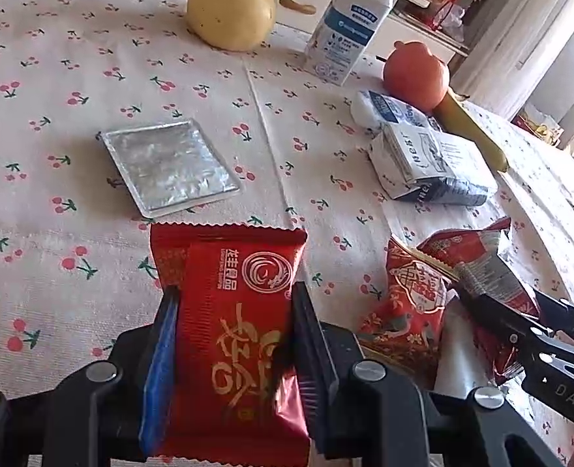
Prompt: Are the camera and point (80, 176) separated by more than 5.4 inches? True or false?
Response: true

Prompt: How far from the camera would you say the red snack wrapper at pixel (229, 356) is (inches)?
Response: approximately 4.0 inches

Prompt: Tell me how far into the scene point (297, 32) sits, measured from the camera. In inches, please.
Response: approximately 16.4 inches

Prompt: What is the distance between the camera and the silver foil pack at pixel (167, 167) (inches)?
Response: approximately 7.8 inches

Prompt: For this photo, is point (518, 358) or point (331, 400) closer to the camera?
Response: point (331, 400)

